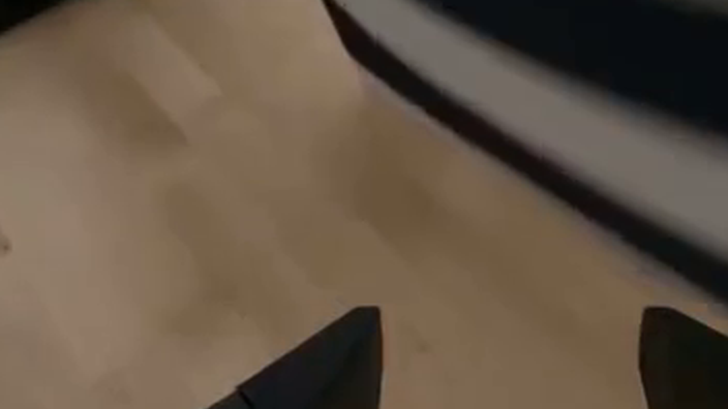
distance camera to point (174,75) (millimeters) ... 545
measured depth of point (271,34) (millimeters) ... 553
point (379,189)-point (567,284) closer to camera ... point (567,284)
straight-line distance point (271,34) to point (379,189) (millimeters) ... 192
